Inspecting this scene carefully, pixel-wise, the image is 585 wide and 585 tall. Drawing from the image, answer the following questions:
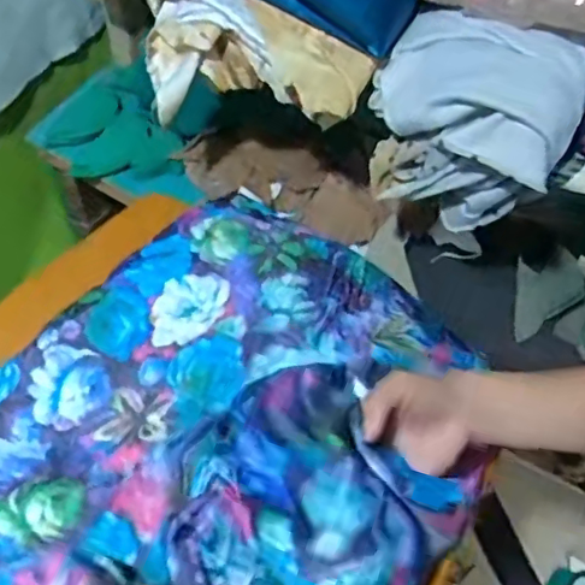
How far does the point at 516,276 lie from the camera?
853 mm

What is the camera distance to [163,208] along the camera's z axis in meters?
0.748

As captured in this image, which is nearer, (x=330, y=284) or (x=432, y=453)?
(x=432, y=453)

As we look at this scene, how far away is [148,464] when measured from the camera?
54.9 centimetres

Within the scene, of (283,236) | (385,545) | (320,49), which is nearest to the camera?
(385,545)

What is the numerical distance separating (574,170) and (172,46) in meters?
0.414

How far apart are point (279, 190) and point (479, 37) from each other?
1.257 feet

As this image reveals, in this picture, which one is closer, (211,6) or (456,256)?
(211,6)

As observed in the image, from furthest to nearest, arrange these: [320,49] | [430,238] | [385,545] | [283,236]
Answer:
[430,238]
[283,236]
[320,49]
[385,545]

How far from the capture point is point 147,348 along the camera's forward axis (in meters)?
0.629

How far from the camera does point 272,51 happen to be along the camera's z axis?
2.054 feet

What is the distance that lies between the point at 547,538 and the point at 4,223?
111.6cm

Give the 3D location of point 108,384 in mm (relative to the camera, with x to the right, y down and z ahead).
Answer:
(-163, 81, 616)

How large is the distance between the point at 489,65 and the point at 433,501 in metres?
0.353

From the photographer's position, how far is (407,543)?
46.5 centimetres

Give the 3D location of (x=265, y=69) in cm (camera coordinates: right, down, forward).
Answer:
(-2.6, -21.7, 64.3)

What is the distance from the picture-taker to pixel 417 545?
47.0 cm

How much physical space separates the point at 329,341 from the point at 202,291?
0.129m

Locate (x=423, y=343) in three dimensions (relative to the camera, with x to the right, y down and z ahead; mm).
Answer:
(129, 50, 661)

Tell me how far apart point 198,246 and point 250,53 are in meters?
0.195

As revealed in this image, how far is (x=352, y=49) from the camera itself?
0.610m

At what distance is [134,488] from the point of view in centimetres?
53.9

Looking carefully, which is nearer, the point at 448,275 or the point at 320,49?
the point at 320,49
